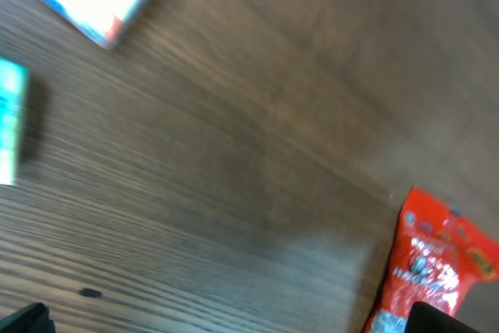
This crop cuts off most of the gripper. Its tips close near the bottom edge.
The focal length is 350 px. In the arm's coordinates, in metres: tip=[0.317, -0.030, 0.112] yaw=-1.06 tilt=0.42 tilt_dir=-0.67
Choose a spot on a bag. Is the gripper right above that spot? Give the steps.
Bag: at (445, 256)
Going straight down, the gripper lands at: (146, 194)
Offset right in the image ≈ 0.255 m
Offset up in the image ≈ -0.080 m
Image right, in the arm's axes = (cos(yaw), sin(yaw)) = (cos(-1.06), sin(-1.06)) = (0.489, -0.872)
Image up, in the arm's axes = (-sin(yaw), cos(yaw)) = (0.872, 0.489)
Move = offset right × image right + offset up × image up = 0.255 × (0.489, -0.872) + (-0.080) × (0.872, 0.489) = (0.055, -0.261) m
New position = tip + move = (0.317, -0.030) + (0.055, -0.261) = (0.372, -0.291) m
Distance to move = √(0.055² + (-0.261)²) = 0.267 m
Lined up (within 0.02 m)? 0.267 ≥ 0.02, so no
